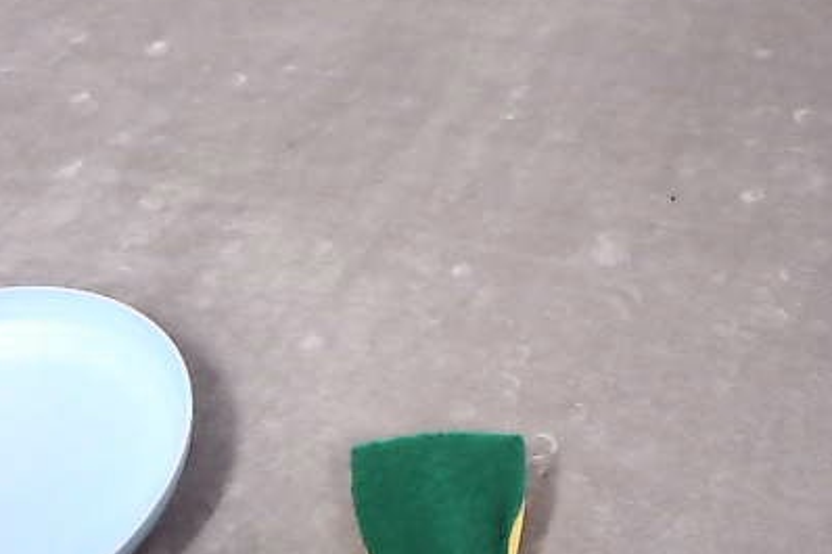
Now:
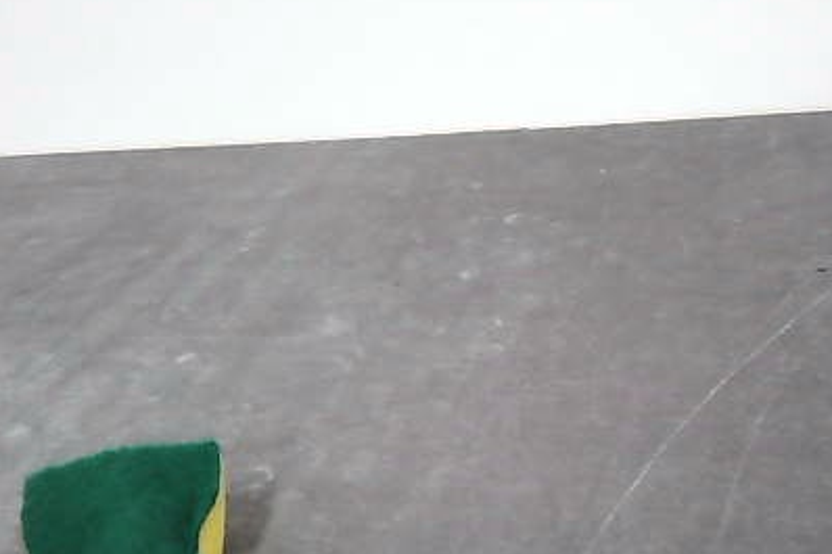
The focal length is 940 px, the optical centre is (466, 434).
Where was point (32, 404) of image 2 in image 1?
[319, 307]
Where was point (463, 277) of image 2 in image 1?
[745, 199]
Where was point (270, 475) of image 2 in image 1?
[554, 446]
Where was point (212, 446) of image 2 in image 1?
[517, 440]
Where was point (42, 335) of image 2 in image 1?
[317, 212]
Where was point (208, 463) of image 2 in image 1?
[514, 460]
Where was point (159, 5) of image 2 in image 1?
out of view
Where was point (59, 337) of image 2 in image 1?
[334, 218]
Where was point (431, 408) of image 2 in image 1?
[712, 388]
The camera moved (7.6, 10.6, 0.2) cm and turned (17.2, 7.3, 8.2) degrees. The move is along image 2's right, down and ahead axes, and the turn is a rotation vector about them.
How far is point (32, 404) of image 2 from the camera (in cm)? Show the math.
Match in image 1: (319, 307)
Lens distortion: small
With the camera's turn undone = (319, 307) rotated by (-17.2, -7.3, -8.2) degrees = (194, 624)
Shift in y = 624 - 404 = 220 px
Pixels from centre = 624 - 434 = 190 px
Depth = (focal length * move down - pixels from centre * move ahead) / shift = (940 * 10.6 - 190 * 0.2) / 220 = (9964 - 38) / 220 = 9926 / 220 = 45.1 cm
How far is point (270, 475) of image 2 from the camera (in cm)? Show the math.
Match in image 1: (554, 446)
Lens distortion: small
With the camera's turn undone = (554, 446) rotated by (-17.2, -7.3, -8.2) degrees = (457, 732)
Shift in y = 732 - 475 = 257 px
Pixels from centre = 732 - 434 = 298 px
Depth = (focal length * move down - pixels from centre * move ahead) / shift = (940 * 10.6 - 298 * 0.2) / 257 = (9964 - 59.6) / 257 = 9904.4 / 257 = 38.5 cm
